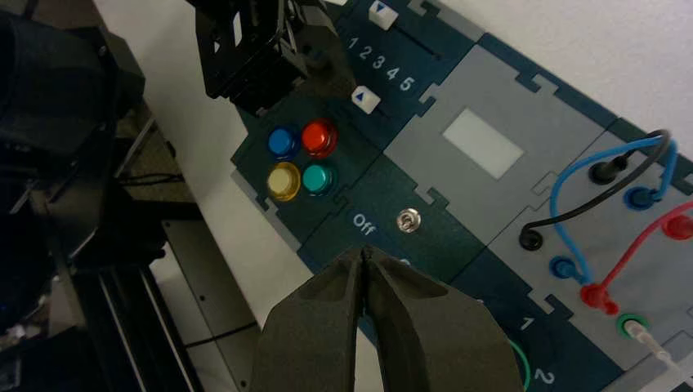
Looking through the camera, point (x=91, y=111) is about 36.3 cm away.
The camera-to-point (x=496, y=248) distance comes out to 22.6 cm.
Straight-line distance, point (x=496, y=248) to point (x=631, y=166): 8.9 cm.
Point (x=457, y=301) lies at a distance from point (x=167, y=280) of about 54.4 cm.
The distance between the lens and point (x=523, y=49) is 24.5 cm.
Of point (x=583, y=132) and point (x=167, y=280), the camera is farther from point (x=167, y=280).
